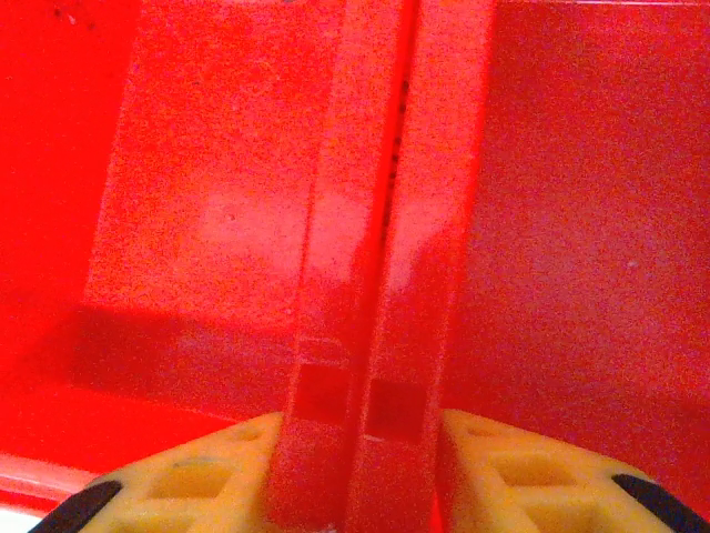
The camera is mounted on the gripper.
> The point at column 84, row 348 is how far from the camera in millimeters? Format: JSON
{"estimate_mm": 145}
> Please give distance of the point at column 149, row 399 from the red tray @ column 200, row 222. Report lengths in millimeters. Format: JSON
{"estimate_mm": 60}
> Let me know the depth of the red tray @ column 200, row 222. Report lengths in millimeters. Format: JSON
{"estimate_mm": 144}
> Distance to the point at column 149, row 399 exceeds distance to the point at column 37, row 472 by how much in millimeters? Format: JSON
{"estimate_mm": 41}
